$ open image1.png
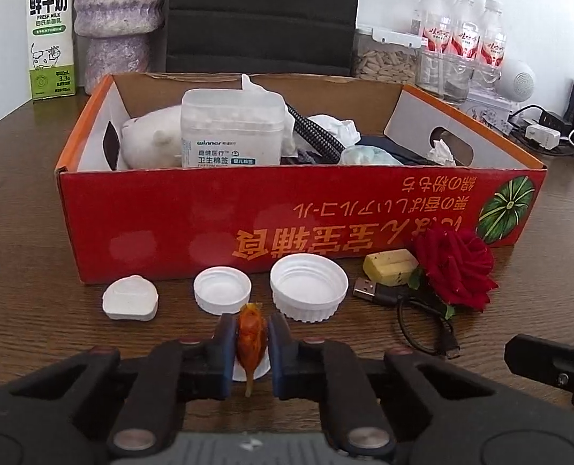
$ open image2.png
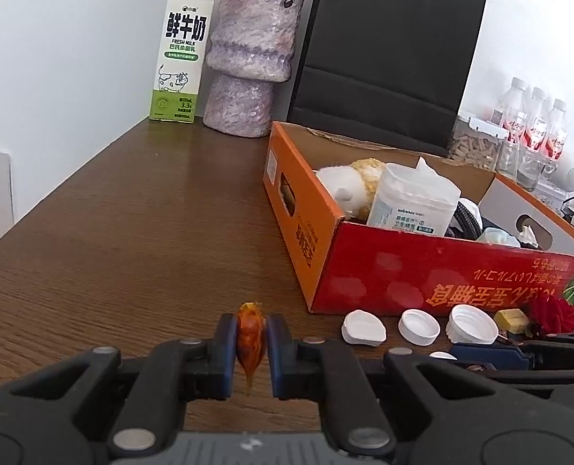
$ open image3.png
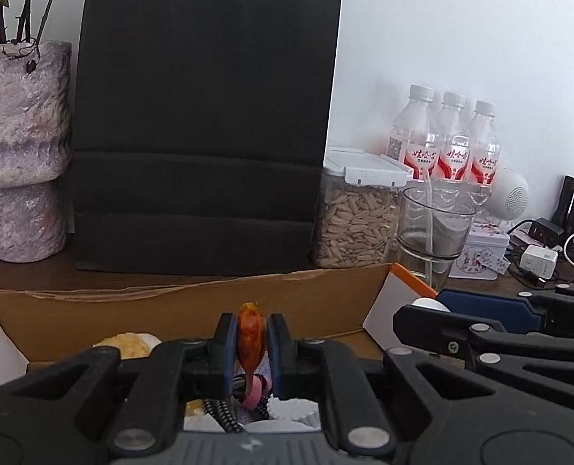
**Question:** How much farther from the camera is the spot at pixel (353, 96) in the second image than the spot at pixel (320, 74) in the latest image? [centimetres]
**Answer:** 20.9 cm

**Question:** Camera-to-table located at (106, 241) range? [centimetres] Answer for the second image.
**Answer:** around 28.1 cm

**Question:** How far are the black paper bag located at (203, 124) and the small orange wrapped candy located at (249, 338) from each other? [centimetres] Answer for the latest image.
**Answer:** around 29.2 cm

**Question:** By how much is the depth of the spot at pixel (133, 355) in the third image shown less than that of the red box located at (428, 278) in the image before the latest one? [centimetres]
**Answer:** 5.7 cm

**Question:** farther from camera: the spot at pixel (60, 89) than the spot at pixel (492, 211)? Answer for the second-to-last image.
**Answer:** yes

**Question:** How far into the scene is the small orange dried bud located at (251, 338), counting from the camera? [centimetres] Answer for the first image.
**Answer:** around 12.8 cm

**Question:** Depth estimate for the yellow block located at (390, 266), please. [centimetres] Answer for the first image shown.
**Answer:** around 23.6 cm

